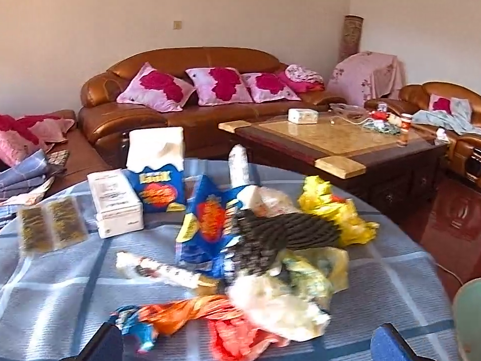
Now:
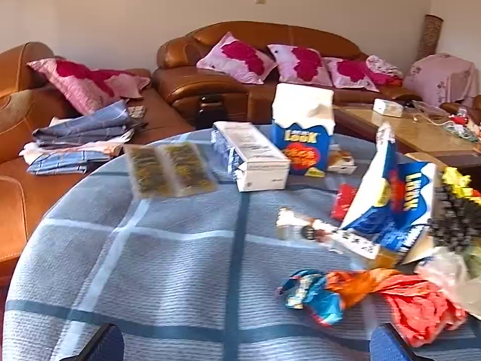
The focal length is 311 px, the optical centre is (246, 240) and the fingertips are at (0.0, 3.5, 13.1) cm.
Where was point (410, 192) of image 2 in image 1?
[228, 219]
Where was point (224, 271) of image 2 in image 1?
[75, 313]
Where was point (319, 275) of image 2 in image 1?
[134, 310]
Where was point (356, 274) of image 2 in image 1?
[172, 304]
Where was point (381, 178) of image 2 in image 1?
[188, 213]
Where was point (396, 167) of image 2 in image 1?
[215, 197]
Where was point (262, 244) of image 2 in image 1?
[109, 285]
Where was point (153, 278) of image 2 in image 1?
[27, 323]
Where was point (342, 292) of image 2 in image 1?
[156, 322]
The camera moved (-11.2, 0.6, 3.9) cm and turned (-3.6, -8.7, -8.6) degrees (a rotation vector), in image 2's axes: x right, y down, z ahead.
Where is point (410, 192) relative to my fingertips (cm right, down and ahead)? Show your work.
Same point in image 1: (228, 219)
Lens distortion: too large to triangulate
Depth by eye ≈ 24.1 cm
Right of the camera ≈ 14.3 cm
Down from the camera ≈ -4.1 cm
Offset = (right, down, depth) - fingertips = (14.3, -4.1, 24.1) - (0.0, 3.5, 13.1) = (14.3, -7.6, 11.0) cm
Between the fingers? no
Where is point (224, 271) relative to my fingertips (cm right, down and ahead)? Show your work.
Same point in image 1: (75, 313)
Lens distortion: too large to triangulate
Depth by eye ≈ 24.2 cm
Right of the camera = (x - centre x) · depth / focal length = (224 - 246) · 24.2 / 311 = -1.7 cm
Down from the camera = (y - centre y) · depth / focal length = (271 - 240) · 24.2 / 311 = 2.4 cm
Offset = (right, down, depth) - fingertips = (-1.7, 2.4, 24.2) - (0.0, 3.5, 13.1) = (-1.7, -1.1, 11.1) cm
Between the fingers? no
